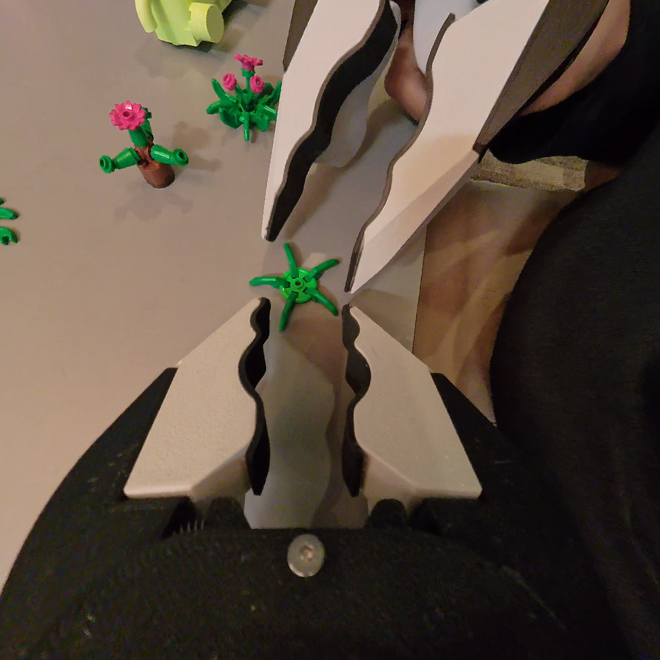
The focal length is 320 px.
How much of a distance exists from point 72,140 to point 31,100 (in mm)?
39

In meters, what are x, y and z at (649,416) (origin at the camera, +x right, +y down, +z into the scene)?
(0.123, 0.034, 0.131)

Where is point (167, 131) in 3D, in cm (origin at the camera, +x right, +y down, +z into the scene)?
(-9.5, -11.4, 18.2)

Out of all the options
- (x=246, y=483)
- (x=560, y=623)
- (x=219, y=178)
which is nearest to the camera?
(x=560, y=623)

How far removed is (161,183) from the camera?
0.550 feet

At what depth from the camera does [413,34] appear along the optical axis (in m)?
0.14

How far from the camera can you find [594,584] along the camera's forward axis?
115 millimetres

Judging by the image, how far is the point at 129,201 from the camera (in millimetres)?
167

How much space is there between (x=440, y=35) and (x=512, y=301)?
112 millimetres

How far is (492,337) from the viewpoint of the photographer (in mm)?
172

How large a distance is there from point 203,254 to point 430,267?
0.400ft

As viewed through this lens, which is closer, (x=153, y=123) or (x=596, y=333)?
(x=596, y=333)

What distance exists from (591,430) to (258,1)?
0.32 m

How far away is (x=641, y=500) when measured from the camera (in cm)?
12.4

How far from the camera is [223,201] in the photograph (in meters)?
0.17

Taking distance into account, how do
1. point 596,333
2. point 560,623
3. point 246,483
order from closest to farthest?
point 560,623
point 246,483
point 596,333

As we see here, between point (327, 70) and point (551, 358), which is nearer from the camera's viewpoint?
point (327, 70)

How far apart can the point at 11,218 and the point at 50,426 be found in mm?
110

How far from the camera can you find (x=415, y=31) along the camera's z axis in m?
0.13

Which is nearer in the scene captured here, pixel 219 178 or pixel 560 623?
pixel 560 623

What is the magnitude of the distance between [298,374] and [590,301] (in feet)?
0.43

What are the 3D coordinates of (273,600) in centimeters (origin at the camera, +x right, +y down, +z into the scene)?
(-0.8, 3.8, 4.4)

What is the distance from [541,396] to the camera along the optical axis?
14.0cm
